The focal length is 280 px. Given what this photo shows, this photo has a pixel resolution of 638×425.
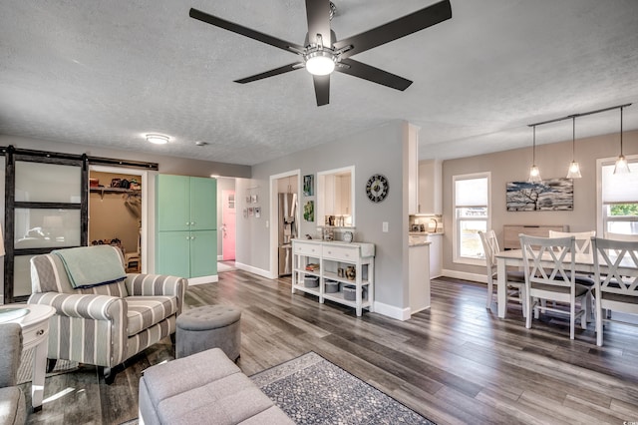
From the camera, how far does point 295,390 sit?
2152 mm

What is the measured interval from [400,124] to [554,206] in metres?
3.37

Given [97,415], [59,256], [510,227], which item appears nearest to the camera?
[97,415]

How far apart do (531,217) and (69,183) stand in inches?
314

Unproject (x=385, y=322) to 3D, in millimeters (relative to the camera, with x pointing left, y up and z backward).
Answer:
(-829, -1378, -3537)

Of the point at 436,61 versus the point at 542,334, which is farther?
the point at 542,334

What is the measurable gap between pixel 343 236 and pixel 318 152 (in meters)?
1.60

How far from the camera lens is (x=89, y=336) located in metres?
2.26

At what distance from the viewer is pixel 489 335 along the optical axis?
313 centimetres

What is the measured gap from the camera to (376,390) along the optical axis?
2.13 metres

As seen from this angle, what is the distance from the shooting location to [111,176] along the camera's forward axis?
6527mm

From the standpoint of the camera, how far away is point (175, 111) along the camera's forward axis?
330cm

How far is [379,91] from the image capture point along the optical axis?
2793 mm

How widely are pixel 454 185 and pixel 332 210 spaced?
298cm

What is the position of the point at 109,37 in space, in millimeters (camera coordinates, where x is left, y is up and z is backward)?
(1430, 1192, -1928)

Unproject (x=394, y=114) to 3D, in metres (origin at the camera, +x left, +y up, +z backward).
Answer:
(-0.91, 1.19, -3.44)

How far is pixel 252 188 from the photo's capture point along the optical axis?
670cm

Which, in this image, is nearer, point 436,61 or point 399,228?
point 436,61

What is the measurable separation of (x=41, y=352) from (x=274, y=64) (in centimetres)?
264

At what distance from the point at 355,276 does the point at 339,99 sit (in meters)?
2.37

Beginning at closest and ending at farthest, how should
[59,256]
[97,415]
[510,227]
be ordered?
[97,415], [59,256], [510,227]

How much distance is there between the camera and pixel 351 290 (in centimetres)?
396

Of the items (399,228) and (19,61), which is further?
(399,228)
